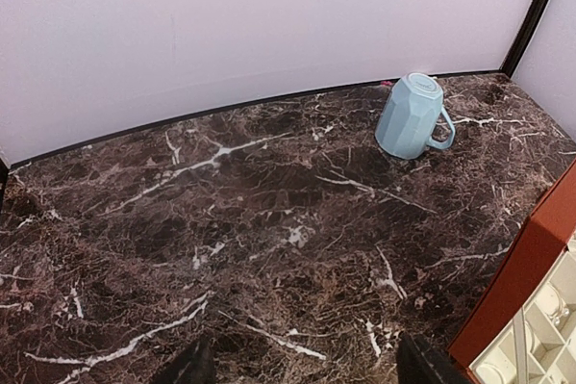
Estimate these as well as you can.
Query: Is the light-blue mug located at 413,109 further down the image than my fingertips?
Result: No
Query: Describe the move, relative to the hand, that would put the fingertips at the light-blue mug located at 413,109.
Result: Right: 14.7 centimeters, up: 0.6 centimeters, forward: 35.4 centimeters
